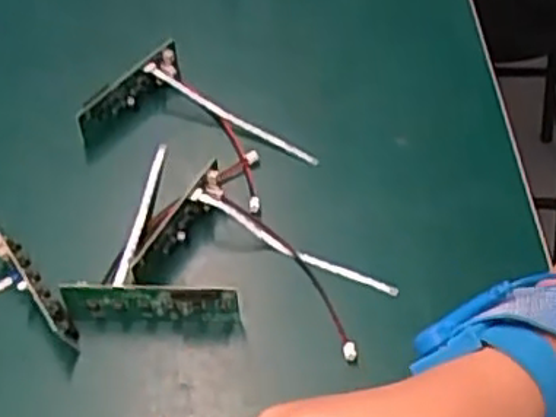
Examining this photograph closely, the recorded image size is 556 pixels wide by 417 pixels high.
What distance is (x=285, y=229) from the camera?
450 mm

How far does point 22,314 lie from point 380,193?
19.3 cm

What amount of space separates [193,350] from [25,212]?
0.15 m

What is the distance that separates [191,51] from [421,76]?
0.468 feet

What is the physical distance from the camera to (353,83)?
53.0cm

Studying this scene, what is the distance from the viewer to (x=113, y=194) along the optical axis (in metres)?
0.51

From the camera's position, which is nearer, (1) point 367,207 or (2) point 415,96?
(1) point 367,207

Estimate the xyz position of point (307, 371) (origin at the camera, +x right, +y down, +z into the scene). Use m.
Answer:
(0.014, 0.077, 0.394)

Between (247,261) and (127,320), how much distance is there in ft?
0.22

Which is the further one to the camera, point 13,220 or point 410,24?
point 410,24

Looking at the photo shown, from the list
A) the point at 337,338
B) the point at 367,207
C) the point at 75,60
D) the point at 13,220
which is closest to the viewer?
the point at 337,338

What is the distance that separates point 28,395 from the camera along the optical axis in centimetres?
39.4

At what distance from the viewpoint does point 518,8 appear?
0.97 m

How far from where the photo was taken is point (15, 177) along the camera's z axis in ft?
1.68

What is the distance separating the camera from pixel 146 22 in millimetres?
576

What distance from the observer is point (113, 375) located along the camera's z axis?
403mm

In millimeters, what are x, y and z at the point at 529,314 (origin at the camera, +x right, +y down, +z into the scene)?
(84, 35, 274)

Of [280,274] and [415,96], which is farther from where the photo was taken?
[415,96]

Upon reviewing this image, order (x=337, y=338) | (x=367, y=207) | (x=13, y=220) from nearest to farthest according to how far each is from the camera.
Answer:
(x=337, y=338)
(x=367, y=207)
(x=13, y=220)

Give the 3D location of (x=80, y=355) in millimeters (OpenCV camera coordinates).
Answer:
(-93, 70, 413)

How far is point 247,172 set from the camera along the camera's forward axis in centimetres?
48.2

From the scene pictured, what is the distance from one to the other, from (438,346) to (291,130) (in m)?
0.25
